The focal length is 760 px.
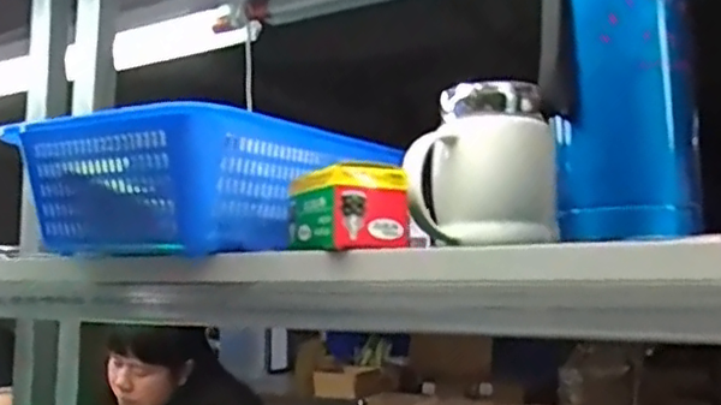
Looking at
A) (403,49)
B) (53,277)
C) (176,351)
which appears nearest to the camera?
(53,277)

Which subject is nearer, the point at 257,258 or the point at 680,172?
the point at 680,172

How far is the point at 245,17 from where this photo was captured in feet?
3.580

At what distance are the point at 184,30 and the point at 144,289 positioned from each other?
24.45 inches

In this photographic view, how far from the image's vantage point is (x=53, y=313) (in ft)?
2.016

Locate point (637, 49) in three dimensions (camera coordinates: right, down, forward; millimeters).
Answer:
(148, -81, 408)

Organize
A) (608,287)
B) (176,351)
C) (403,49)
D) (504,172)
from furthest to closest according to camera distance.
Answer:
(176,351)
(403,49)
(504,172)
(608,287)

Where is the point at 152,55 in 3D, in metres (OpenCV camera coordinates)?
(-0.310, -0.218, 1.127)

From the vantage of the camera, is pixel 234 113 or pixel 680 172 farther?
pixel 234 113

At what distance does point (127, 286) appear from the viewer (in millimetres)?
570

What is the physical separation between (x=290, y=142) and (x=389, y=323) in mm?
156

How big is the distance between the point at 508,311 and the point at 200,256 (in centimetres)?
21.3

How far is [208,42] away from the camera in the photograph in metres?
1.127

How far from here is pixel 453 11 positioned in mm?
1428

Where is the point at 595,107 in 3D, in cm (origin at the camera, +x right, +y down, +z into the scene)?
(12.9, -5.2, 41.9)

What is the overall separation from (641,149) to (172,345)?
52.28 inches

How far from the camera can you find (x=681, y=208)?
0.407m

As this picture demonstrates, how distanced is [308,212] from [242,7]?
0.667 m

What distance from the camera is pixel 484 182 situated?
523 mm

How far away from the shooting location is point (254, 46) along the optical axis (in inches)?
44.16

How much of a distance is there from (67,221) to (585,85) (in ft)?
1.237

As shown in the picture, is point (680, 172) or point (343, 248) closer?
point (680, 172)

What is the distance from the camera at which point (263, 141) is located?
1.714 feet
